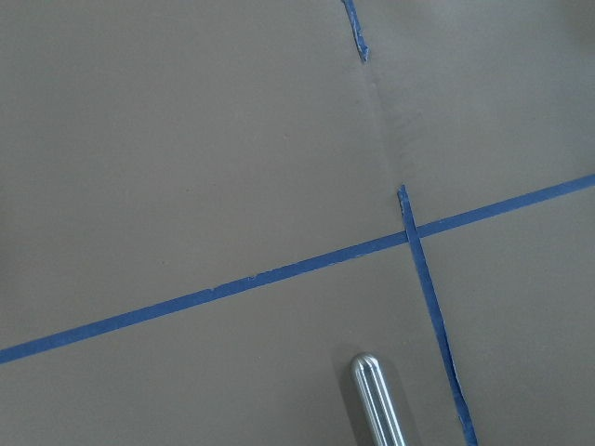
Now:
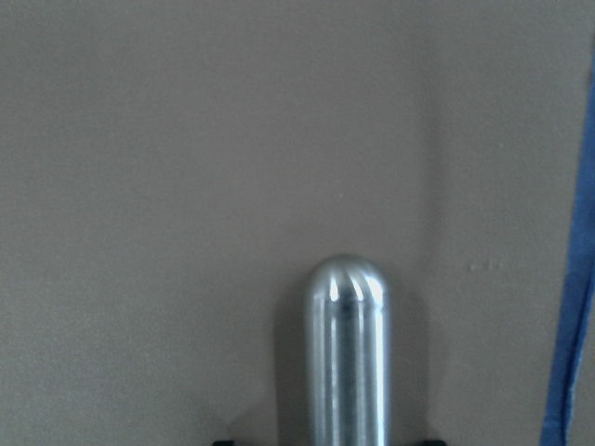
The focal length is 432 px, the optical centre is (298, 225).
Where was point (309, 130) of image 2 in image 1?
[332, 313]
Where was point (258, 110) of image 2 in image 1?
[314, 311]
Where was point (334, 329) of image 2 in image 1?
[365, 381]
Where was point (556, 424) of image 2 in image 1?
[458, 394]
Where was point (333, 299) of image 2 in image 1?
[362, 369]
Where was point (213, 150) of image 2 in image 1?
[301, 330]
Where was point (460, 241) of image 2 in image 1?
[396, 335]
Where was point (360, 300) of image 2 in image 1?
[371, 366]
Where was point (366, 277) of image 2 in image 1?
[370, 358]
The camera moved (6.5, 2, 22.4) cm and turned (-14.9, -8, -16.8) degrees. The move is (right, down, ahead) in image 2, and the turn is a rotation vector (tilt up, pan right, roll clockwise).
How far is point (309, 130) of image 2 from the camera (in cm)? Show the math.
Match in image 1: (332, 313)
Lens distortion: small
Without the rotation = (332, 313) rotated by (14.9, 8, 16.8) degrees = (381, 216)
Shift in y = 216 - 130 = 86 px
Pixels from centre = 216 - 225 = -9 px
Depth = (focal length × move down - pixels from centre × move ahead) / shift = (432 × 2 - (-9) × 22.4) / 86 = (864 - (-201.6)) / 86 = 1065.6 / 86 = 12.4 cm
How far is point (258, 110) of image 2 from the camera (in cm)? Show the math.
Match in image 1: (314, 311)
Lens distortion: small
Without the rotation = (314, 311) rotated by (14.9, 8, 16.8) degrees = (365, 209)
Shift in x = 365 - 258 = 107 px
Pixels from centre = 365 - 298 = 67 px
Depth = (focal length × move right - pixels from centre × move ahead) / shift = (432 × 6.5 - 67 × 22.4) / 107 = (2808 - 1500.8) / 107 = 1307.2 / 107 = 12.2 cm
